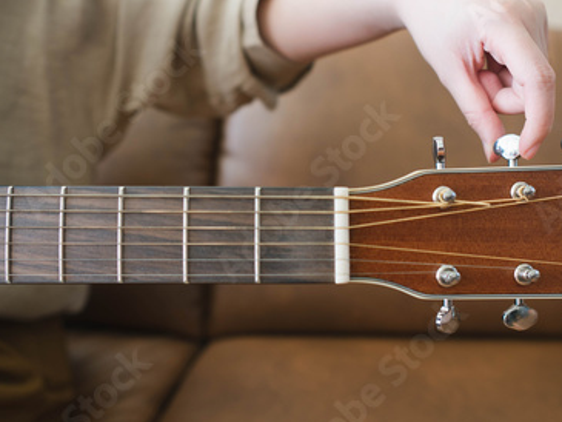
Tell me the distance between the camera and the guitar headstock at column 513, row 233.
=> 11.4 inches
How far is the guitar headstock at column 513, row 233 away from the fret wire at column 8, row 233?
=> 9.7 inches
distance camera the fret wire at column 8, row 233
=> 12.2 inches
Report the point-to-point distance between pixel column 536, row 176 and pixel column 521, row 59.
=> 2.1 inches
what is distance of pixel column 521, row 59 to the camera
=> 10.5 inches
I wonder if pixel column 99, row 108 is further away from the camera than pixel column 536, row 176. True or false?
=> true
